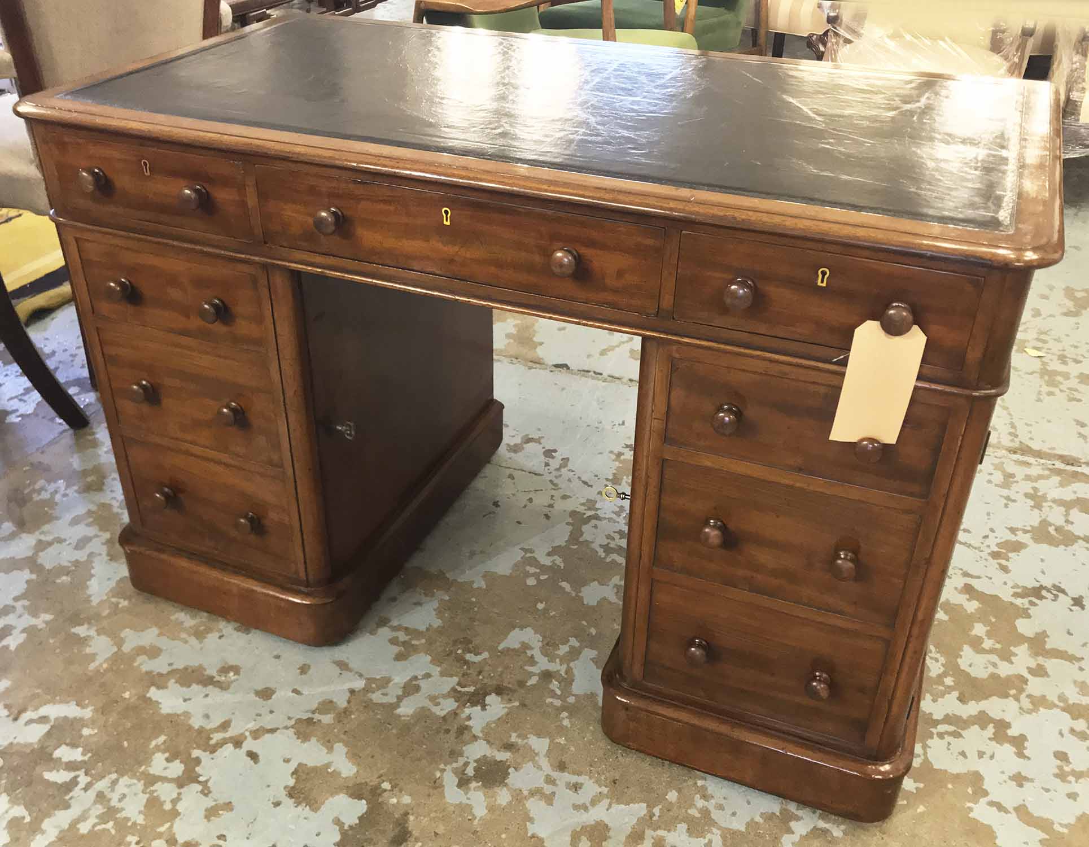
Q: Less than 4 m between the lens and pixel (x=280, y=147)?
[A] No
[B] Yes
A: [B] Yes
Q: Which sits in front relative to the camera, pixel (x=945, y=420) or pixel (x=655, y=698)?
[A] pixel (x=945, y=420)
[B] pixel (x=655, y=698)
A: [A] pixel (x=945, y=420)
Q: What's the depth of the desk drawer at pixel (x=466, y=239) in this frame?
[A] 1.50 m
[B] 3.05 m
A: [A] 1.50 m
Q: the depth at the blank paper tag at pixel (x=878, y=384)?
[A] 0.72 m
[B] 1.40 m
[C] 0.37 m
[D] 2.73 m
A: [B] 1.40 m
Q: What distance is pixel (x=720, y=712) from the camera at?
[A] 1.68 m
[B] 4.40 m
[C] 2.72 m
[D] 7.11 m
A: [A] 1.68 m
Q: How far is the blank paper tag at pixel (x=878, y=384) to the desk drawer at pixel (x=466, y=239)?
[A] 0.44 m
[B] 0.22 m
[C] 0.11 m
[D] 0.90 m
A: [A] 0.44 m
